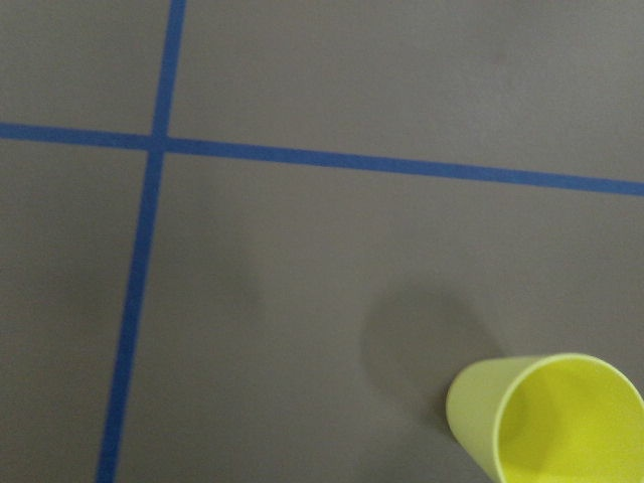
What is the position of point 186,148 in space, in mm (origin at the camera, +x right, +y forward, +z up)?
(-85, 291, 60)

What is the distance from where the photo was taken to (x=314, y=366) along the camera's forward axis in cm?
28.1

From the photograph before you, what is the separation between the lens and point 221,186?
0.953 feet

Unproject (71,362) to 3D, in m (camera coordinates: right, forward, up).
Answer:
(-0.141, 0.263, -0.067)

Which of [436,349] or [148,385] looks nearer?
[148,385]

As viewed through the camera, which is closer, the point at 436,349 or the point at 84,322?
the point at 84,322

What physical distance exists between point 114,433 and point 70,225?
4.79 inches

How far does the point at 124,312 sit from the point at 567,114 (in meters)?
0.32

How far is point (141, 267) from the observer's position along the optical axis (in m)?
0.28

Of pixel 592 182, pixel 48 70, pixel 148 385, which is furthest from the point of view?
pixel 592 182

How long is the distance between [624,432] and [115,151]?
12.54 inches

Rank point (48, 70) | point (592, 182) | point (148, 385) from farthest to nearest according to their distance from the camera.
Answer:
point (592, 182) > point (48, 70) > point (148, 385)

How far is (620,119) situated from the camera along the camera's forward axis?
1.102 feet

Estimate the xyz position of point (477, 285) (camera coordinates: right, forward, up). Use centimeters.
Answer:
(10.0, 30.2, -2.6)

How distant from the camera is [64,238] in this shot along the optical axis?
27.4 cm

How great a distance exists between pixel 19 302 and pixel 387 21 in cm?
29.3

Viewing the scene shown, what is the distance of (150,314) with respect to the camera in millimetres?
273

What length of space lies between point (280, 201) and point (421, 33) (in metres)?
0.16

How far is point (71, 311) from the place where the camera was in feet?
0.88

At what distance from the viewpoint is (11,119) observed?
281 millimetres

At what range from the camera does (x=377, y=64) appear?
318mm

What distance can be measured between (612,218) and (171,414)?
1.026 ft

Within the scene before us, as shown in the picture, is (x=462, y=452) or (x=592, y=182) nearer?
(x=462, y=452)
